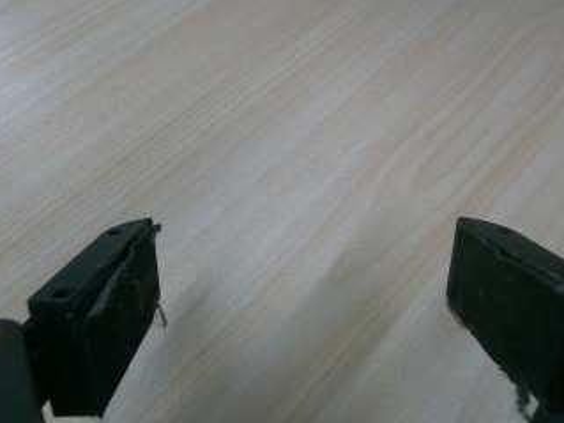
Estimate how far from the lens point (327, 360) is. Round it.
Answer: 12 cm
What's the depth of point (190, 259) in this frame? Round it.
Answer: 13 cm
Report the depth value at point (545, 29). Round it.
Answer: 18 cm
How much is the distance from point (216, 239) to point (545, 29)? Round it.
Answer: 18 cm
Point (361, 335) and point (430, 94): which is further from the camera?
Answer: point (430, 94)
What's the camera's distance to point (98, 213)? Round it.
Answer: 13 cm
